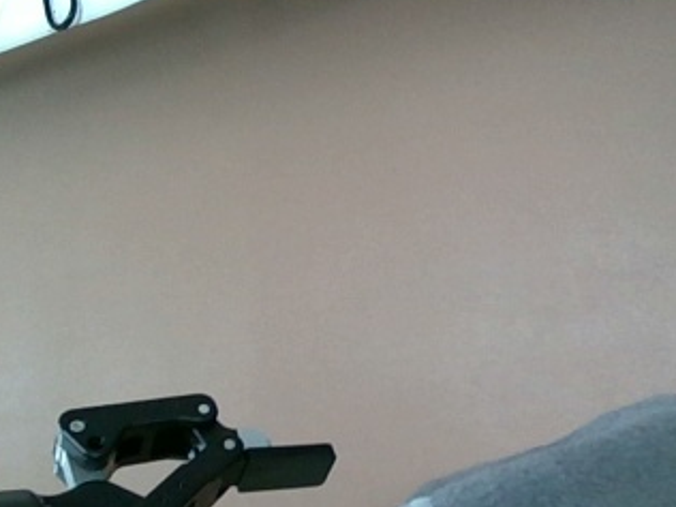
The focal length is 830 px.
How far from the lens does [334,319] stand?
614 millimetres

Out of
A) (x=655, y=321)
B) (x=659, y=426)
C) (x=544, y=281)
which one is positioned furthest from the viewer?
(x=544, y=281)

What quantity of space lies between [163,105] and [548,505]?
627 mm

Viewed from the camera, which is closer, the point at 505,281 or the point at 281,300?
the point at 505,281

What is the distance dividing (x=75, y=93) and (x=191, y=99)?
0.141 metres

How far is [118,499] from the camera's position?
32.3 centimetres

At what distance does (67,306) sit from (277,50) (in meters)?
0.293

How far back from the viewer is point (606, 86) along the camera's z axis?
54.0 centimetres

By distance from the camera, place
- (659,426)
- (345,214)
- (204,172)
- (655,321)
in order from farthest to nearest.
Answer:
(204,172), (345,214), (655,321), (659,426)

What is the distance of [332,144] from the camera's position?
2.120ft

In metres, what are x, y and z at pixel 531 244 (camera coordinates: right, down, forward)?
(0.129, -0.006, 0.545)

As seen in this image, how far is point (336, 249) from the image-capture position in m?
0.626

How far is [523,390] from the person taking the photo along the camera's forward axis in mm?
527

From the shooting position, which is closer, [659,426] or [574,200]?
[659,426]

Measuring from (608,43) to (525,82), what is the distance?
60mm

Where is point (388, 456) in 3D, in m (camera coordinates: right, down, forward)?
(0.035, 0.142, 0.569)

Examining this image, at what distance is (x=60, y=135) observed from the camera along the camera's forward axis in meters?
0.810

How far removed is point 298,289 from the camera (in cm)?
63.6

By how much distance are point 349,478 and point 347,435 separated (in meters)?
0.031

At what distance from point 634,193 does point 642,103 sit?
59mm

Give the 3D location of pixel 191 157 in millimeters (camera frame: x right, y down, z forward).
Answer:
(-119, -78, 720)

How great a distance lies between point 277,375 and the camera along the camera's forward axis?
631 millimetres

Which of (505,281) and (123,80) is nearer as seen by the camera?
(505,281)
